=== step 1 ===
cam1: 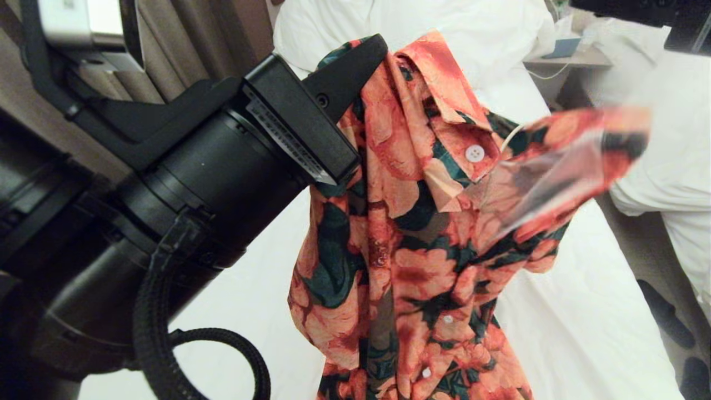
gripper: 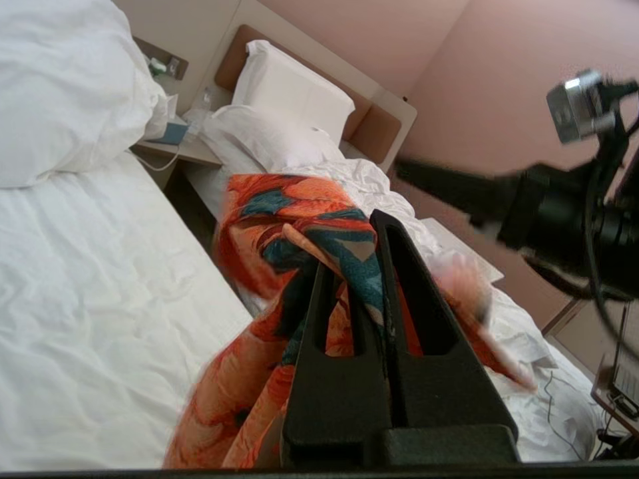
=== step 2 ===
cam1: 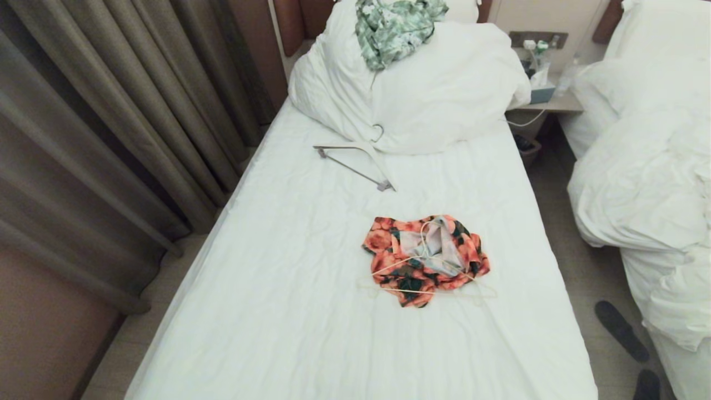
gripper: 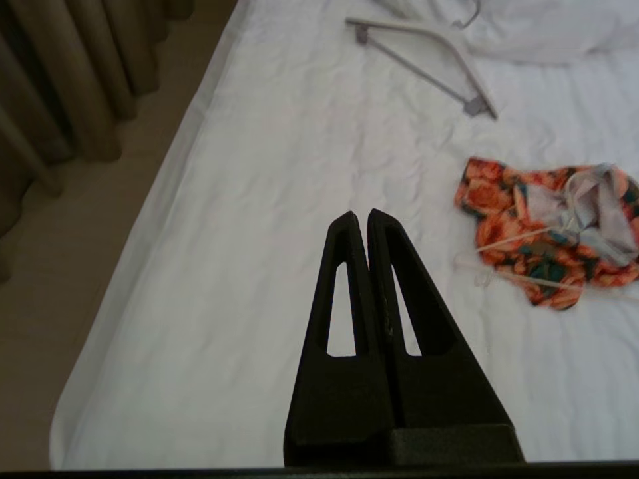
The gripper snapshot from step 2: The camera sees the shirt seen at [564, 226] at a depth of 0.74 m.
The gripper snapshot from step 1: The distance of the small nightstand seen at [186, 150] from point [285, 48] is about 0.85 m.
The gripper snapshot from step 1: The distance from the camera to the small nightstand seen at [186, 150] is 1.69 m.
